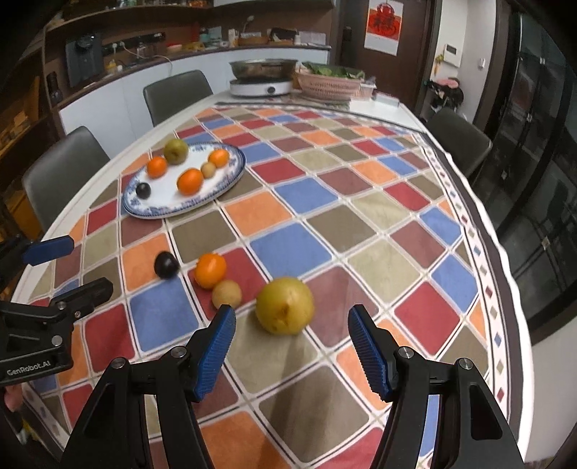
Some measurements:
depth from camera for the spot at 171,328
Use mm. roughly 176mm
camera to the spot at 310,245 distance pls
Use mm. roughly 244mm
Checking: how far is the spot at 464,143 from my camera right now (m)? roughly 0.465m
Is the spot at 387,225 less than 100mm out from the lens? no
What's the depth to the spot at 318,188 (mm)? roughly 311mm
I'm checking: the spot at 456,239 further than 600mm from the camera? no
